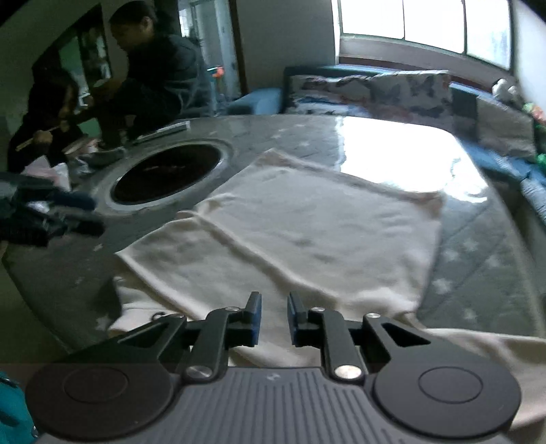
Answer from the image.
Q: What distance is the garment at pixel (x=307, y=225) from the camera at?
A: Around 26.7 centimeters
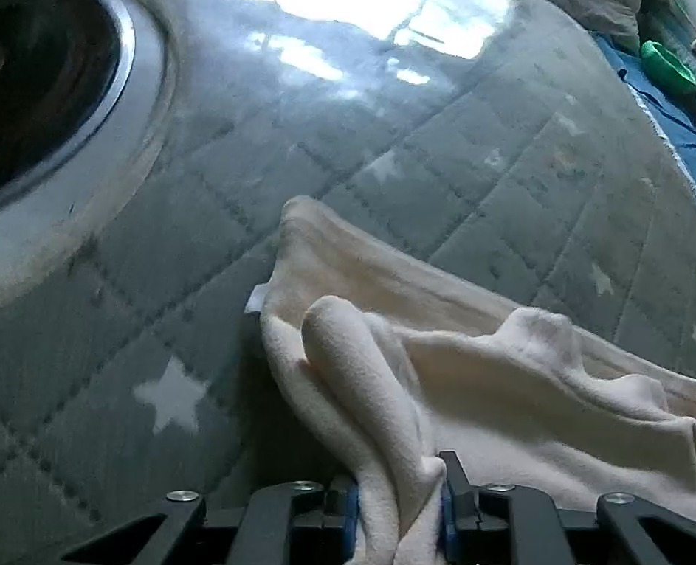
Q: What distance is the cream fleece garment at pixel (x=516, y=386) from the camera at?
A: Around 18.2 centimeters
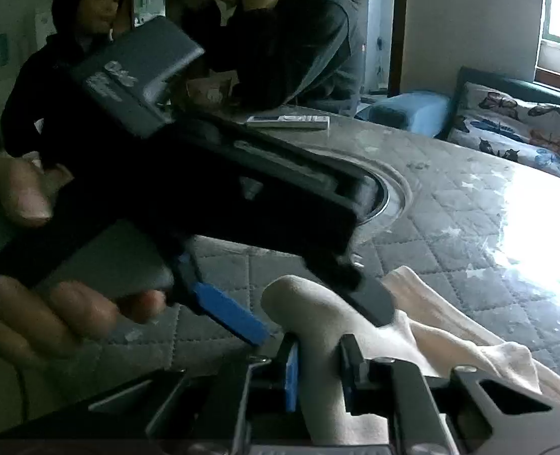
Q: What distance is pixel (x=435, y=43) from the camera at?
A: Around 173.1 centimeters
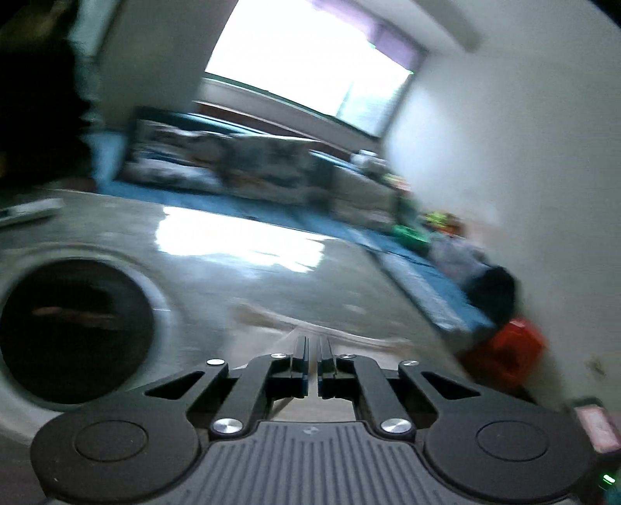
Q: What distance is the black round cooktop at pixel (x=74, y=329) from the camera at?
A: Around 22.5 centimeters
